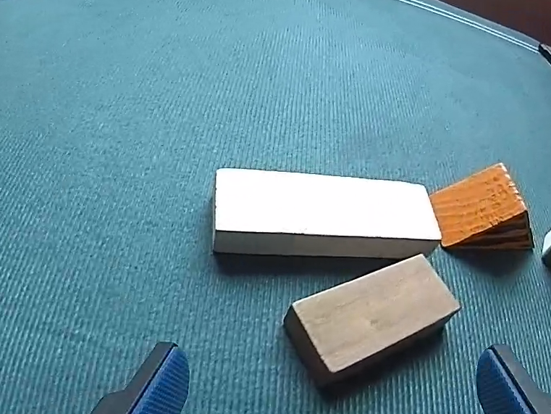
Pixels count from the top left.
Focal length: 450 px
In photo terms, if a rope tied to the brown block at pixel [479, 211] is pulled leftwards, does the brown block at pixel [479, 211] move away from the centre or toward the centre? toward the centre
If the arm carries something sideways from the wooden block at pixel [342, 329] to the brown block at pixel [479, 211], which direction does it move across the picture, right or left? right
